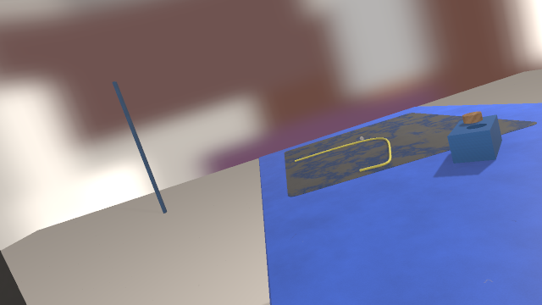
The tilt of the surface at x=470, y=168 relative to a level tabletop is 0 deg.
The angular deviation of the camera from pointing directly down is 82 deg.
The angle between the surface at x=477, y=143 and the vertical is 0 deg.
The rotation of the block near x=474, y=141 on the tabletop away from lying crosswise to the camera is 48 deg.
